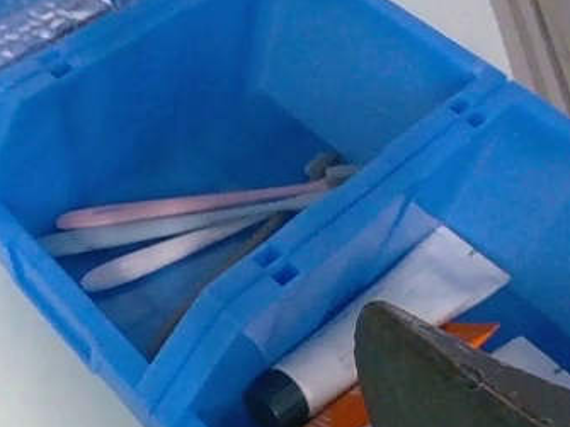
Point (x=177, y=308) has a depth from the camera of 40.9 cm.
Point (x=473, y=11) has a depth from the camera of 62.2 cm.
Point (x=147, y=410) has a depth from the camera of 31.8 cm.
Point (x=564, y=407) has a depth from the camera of 9.8 cm.
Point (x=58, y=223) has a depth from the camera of 41.6 cm.
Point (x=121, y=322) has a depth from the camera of 39.8 cm.
